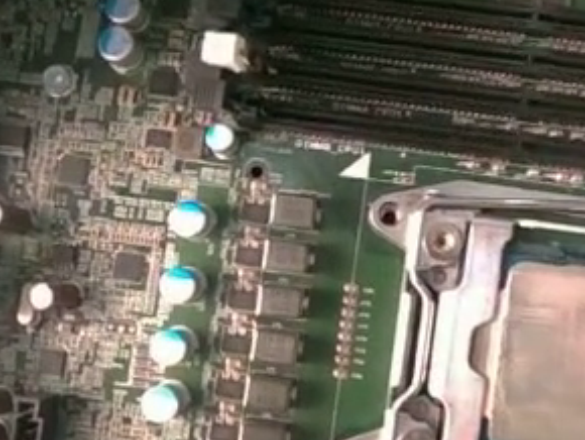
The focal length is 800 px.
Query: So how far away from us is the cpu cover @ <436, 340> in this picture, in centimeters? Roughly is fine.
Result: 18 centimeters.
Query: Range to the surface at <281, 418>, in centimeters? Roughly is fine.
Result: Its depth is about 18 centimeters.
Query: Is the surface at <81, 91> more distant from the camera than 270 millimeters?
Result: No.
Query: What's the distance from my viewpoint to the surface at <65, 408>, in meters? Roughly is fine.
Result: It's 0.19 meters away.
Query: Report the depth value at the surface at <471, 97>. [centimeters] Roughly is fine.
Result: 18 centimeters, roughly.
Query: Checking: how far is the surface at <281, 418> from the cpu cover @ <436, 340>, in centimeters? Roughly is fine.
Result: I'd say 4 centimeters.
